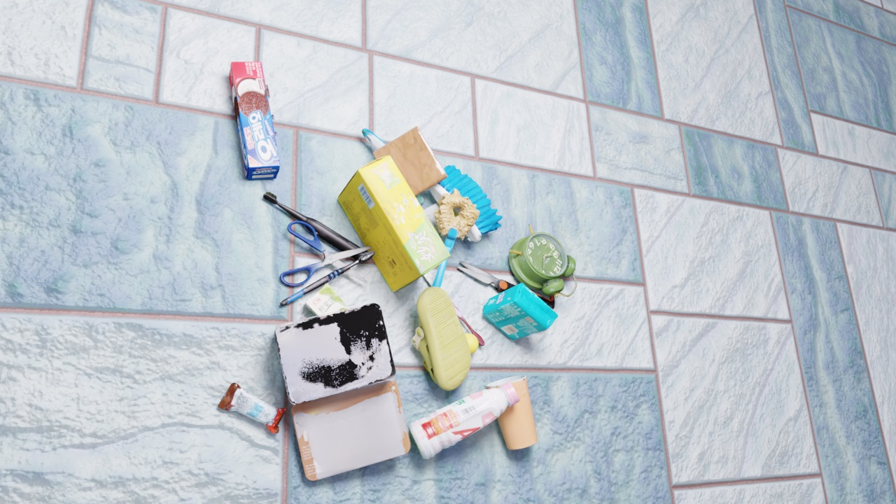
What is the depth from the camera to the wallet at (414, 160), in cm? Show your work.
Opposite edges: (394, 139), (425, 190)
Real size across the view ≈ 11.2 cm
Apparent size = √((425 - 394)² + (190 - 139)²) = 60 px
Focal length ≈ 640 px
Depth = focal length · real size / apparent size = 640 · 11.2 / 60 = 119.5 cm
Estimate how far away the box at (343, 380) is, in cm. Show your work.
Opposite edges: (326, 315), (360, 468)
Real size across the view ≈ 25.4 cm
Apparent size = √((360 - 326)² + (468 - 315)²) = 157 px
Depth = focal length · real size / apparent size = 640 · 25.4 / 157 = 103.5 cm
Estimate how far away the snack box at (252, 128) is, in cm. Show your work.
Opposite edges: (245, 61), (263, 179)
Real size across the view ≈ 21.3 cm
Apparent size = √((263 - 245)² + (179 - 61)²) = 119 px
Depth = focal length · real size / apparent size = 640 · 21.3 / 119 = 114.6 cm
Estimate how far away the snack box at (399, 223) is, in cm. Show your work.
Opposite edges: (358, 168), (423, 275)
Real size across the view ≈ 22.1 cm
Apparent size = √((423 - 358)² + (275 - 168)²) = 125 px
Depth = focal length · real size / apparent size = 640 · 22.1 / 125 = 113.2 cm
